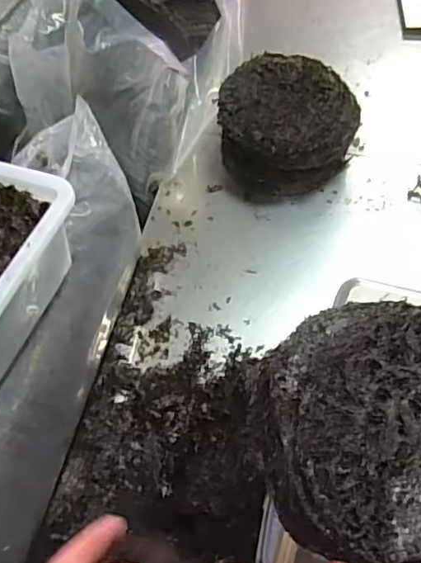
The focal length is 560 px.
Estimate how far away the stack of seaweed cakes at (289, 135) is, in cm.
93.9
